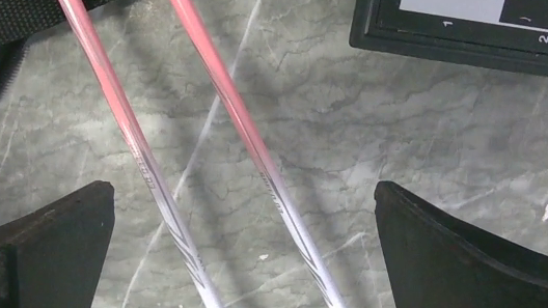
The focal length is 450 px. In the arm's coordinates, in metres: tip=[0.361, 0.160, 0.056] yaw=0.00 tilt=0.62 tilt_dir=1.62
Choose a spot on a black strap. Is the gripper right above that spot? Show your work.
Black strap: pixel (1, 17)
Where the gripper would land: (246, 163)
Offset right in the picture ≈ -0.089 m
Offset up in the picture ≈ 0.056 m
Picture right, in the arm's axes = (cos(yaw), sin(yaw)) = (cos(0.00), sin(0.00)) = (1.000, 0.000)
Picture up, in the arm's axes = (-sin(yaw), cos(yaw)) = (0.000, 1.000)
Move = offset right × picture right + offset up × picture up = -0.089 × (1.000, 0.000) + 0.056 × (0.000, 1.000) = (-0.089, 0.056) m
New position = tip + move = (0.361, 0.160) + (-0.089, 0.056) = (0.272, 0.216) m
Distance to move = √((-0.089)² + 0.056²) = 0.105 m
Lined up (within 0.02 m)? 0.105 ≥ 0.02, so no
